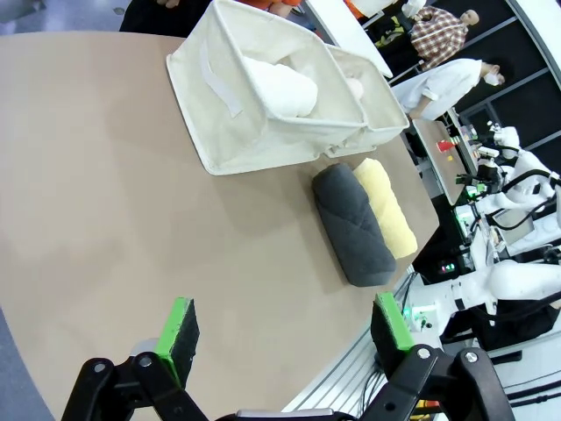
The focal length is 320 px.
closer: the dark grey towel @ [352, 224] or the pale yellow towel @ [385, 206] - The dark grey towel
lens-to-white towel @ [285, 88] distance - 49.8 cm
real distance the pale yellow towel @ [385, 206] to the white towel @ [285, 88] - 31.8 cm
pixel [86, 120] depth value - 32.0 cm
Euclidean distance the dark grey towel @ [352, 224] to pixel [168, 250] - 29.9 cm
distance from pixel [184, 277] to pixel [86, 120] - 22.3 cm
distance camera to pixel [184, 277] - 34.8 cm
